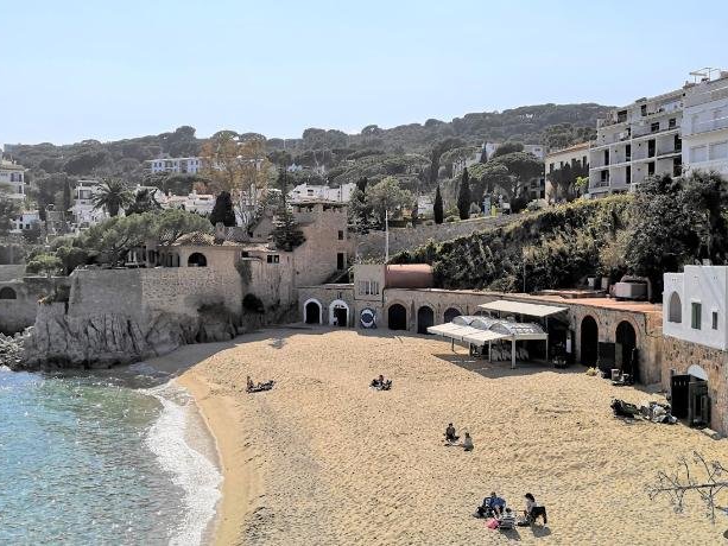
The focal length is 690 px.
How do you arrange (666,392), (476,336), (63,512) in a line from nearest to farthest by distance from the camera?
(63,512) → (666,392) → (476,336)

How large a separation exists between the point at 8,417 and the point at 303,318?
21479 mm

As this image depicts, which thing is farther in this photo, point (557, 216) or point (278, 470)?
point (557, 216)

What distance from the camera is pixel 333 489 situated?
60.2 ft

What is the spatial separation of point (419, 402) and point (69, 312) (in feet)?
83.2

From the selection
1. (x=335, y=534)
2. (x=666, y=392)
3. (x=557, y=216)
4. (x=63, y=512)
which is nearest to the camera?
(x=335, y=534)

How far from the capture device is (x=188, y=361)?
38.2m

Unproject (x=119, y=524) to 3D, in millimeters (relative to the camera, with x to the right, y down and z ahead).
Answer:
(-6243, 6421, 17910)

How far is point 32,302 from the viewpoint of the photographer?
2031 inches

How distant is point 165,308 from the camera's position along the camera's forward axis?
138 feet

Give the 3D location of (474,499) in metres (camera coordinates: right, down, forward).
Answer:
(2.66, 5.44, 16.50)

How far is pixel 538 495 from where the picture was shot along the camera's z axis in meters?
16.3

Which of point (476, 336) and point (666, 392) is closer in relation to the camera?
point (666, 392)

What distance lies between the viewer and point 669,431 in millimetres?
19303

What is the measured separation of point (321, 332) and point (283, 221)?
429 inches

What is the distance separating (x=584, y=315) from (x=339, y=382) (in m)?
10.9

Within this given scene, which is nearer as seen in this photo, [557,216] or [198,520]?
[198,520]

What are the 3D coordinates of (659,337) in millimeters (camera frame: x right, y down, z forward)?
(10385, 2273, 23831)

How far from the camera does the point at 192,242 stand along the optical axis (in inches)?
1740

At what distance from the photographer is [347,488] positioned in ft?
59.9

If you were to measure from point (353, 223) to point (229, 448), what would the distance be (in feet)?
126

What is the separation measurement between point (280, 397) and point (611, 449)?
14.6m

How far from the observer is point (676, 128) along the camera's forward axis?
43.7m
